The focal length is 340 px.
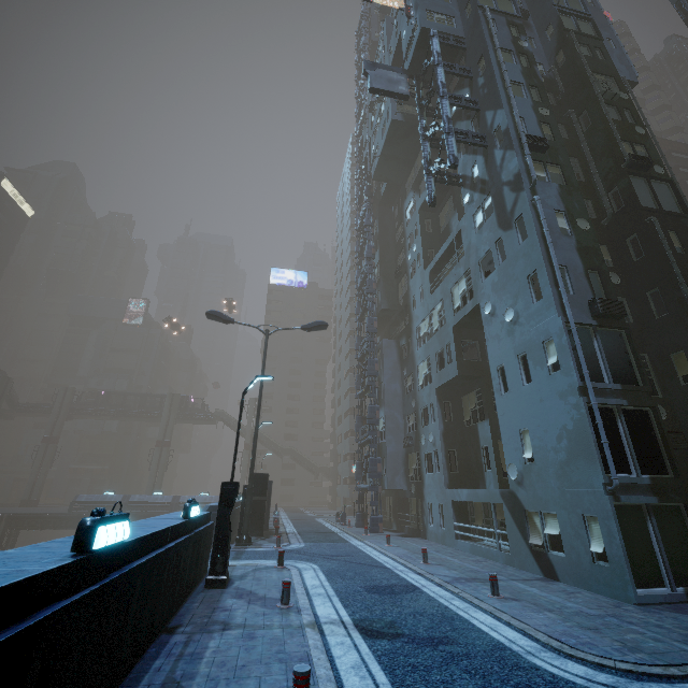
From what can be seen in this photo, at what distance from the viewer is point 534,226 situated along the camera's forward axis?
47.1 ft

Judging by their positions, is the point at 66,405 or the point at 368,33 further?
the point at 66,405

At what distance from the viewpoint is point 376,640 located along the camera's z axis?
700 cm

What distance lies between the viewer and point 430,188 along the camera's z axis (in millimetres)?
20016

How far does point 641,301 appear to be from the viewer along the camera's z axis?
51.6ft

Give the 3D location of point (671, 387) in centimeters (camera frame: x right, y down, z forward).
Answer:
(1352, 180, 1420)

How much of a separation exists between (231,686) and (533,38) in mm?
36088

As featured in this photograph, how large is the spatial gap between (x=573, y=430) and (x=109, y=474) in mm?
77883

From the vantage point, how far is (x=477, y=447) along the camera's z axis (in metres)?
19.6

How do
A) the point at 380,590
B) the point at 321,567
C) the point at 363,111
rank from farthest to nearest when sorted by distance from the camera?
the point at 363,111
the point at 321,567
the point at 380,590

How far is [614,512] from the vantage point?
10.1 m

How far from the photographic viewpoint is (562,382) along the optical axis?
481 inches

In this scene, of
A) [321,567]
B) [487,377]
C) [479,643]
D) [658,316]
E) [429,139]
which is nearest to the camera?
[479,643]

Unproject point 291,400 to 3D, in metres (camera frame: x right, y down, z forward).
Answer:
(-11.94, 12.92, 78.75)

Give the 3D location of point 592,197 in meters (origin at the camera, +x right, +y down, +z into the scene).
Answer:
(13.29, -7.84, 18.38)

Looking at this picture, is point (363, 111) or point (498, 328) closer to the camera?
point (498, 328)

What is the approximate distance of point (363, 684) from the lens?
212 inches

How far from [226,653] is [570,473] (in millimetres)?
11186

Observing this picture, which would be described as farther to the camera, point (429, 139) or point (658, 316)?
point (429, 139)

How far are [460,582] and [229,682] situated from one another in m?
8.67

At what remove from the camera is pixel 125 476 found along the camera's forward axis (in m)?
66.1

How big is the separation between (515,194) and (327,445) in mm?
66293

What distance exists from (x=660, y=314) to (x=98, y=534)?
20335mm
